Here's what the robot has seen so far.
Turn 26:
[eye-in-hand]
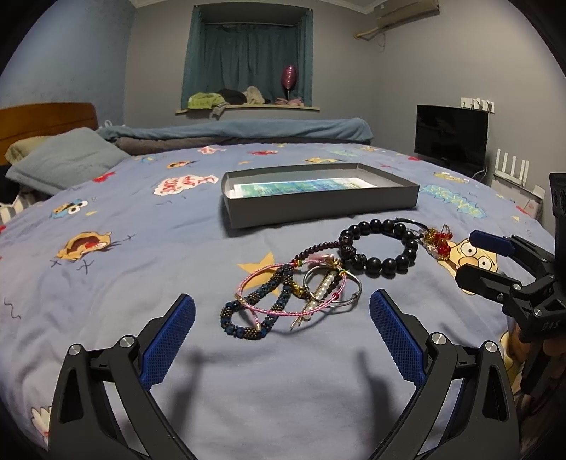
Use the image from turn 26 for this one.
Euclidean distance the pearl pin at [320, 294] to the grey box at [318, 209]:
12 cm
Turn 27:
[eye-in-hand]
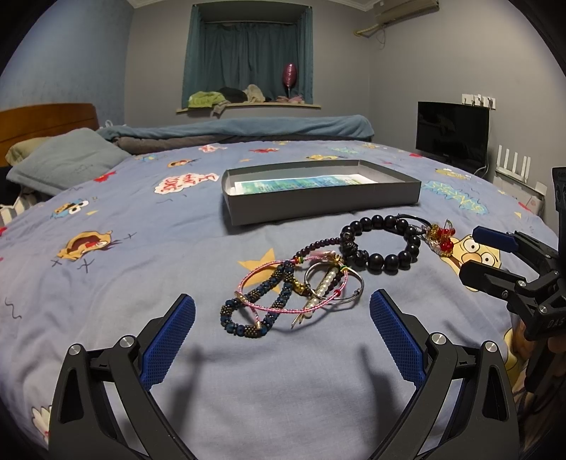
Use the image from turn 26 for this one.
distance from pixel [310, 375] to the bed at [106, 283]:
18 cm
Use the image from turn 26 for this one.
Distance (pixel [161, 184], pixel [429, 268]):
53 cm
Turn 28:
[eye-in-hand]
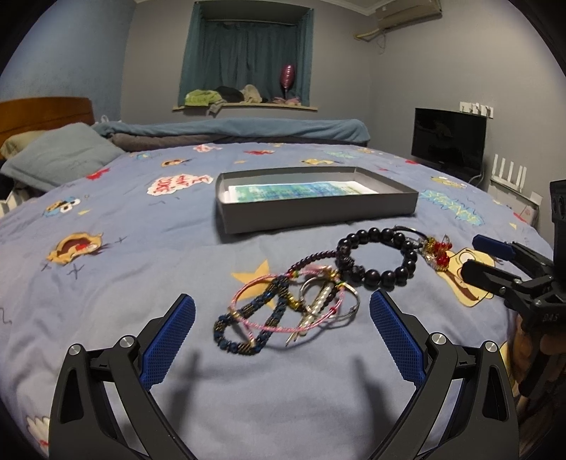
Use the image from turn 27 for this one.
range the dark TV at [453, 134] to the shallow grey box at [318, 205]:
162 cm
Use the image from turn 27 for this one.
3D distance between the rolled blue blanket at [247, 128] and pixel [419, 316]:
127 cm
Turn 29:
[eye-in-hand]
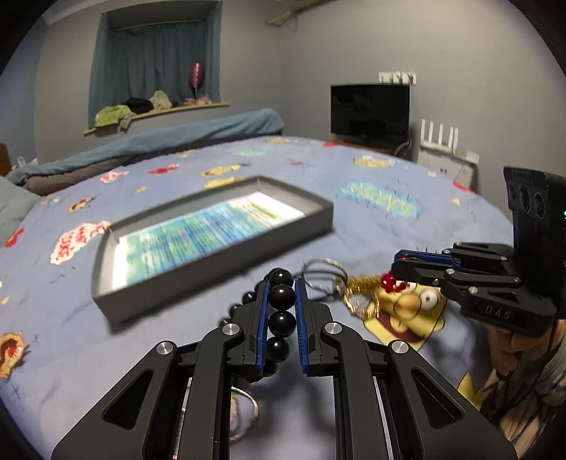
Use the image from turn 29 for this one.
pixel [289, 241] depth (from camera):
25 cm
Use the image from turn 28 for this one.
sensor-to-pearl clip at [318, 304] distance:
16 cm
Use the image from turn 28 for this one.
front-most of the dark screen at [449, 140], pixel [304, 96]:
the dark screen at [449, 140]
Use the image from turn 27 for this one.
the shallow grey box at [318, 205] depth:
26 cm
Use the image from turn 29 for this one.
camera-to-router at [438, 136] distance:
106 cm
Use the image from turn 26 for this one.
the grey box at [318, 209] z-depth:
26 cm
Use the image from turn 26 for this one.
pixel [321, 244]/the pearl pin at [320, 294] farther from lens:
pixel [321, 244]
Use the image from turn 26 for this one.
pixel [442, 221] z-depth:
26 cm
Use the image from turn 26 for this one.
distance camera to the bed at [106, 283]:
14 cm
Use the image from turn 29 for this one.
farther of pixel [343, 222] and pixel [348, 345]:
pixel [343, 222]
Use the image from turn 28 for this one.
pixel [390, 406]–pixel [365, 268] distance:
12 cm
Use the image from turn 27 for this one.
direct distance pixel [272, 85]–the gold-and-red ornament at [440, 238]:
308 cm
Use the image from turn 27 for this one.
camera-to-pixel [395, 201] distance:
29 cm
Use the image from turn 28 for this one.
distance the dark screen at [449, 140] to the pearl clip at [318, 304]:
171 cm
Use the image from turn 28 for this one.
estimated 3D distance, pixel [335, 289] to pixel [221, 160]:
64 cm
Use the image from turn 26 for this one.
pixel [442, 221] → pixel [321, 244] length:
21 cm
